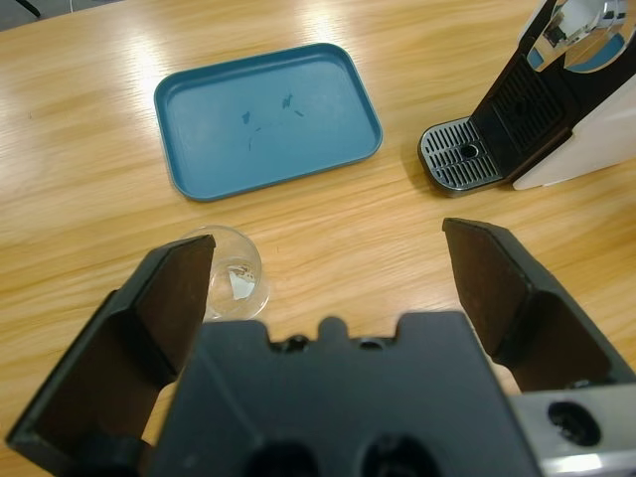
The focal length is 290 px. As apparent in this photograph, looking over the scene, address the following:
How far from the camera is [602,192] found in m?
0.350

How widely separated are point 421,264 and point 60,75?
1.593ft

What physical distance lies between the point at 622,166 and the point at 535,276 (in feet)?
1.474

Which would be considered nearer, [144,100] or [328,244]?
[328,244]

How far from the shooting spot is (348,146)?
342 mm

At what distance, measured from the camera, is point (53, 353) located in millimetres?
267

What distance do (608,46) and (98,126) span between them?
46.8 centimetres

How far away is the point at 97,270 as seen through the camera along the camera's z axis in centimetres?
29.0

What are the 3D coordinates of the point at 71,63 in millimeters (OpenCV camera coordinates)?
(-314, -241, 353)

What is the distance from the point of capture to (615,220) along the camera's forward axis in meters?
0.340

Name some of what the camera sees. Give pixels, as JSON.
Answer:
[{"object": "glass cup", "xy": [231, 286]}]

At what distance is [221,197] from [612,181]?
0.467 meters

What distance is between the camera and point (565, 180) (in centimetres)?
35.1

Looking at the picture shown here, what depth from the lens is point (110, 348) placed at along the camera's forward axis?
6.9 centimetres

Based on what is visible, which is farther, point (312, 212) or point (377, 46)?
point (377, 46)

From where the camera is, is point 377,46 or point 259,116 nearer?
point 259,116

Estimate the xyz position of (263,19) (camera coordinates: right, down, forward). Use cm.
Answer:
(-8.1, -31.7, 39.0)

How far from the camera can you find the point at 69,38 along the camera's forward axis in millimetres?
364
